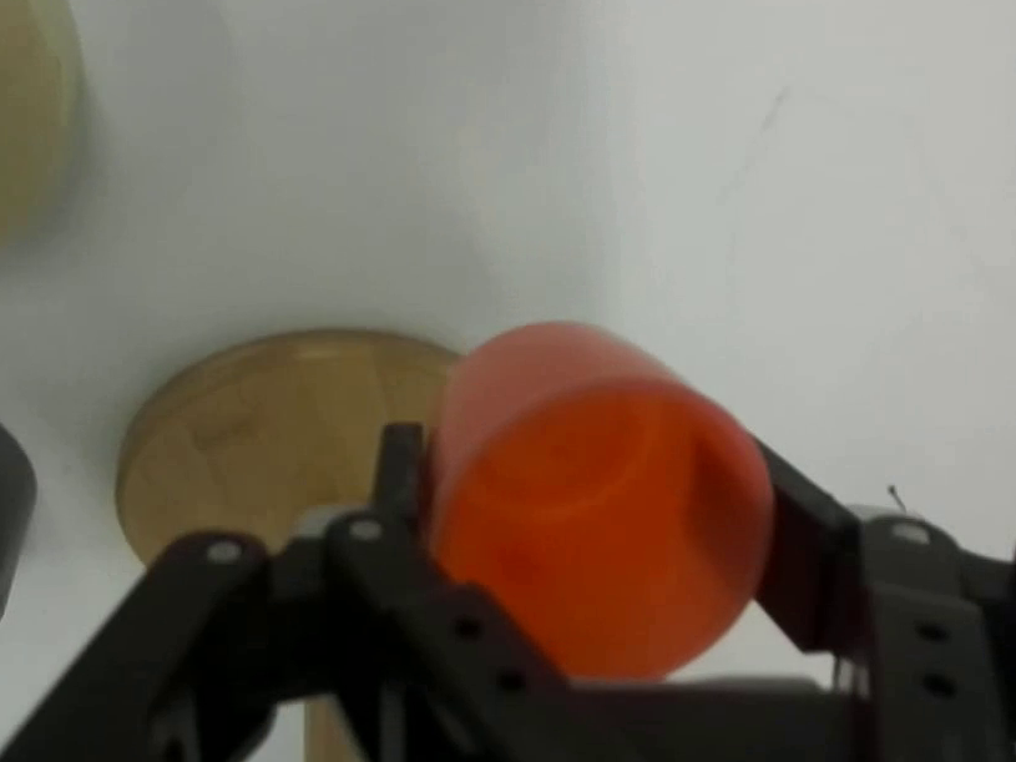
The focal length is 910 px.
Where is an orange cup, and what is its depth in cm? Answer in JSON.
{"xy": [600, 475], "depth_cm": 17.4}
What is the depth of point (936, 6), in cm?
25.0
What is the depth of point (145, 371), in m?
0.31
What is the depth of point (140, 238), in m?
0.28
